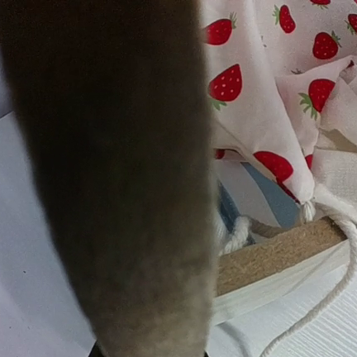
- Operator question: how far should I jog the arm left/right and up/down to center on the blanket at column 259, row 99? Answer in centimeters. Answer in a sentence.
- Aligning the claw with the blanket at column 259, row 99 in the tool frame takes 4.2cm to the right and 7.8cm up.
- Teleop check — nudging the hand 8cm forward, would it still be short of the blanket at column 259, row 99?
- Nope
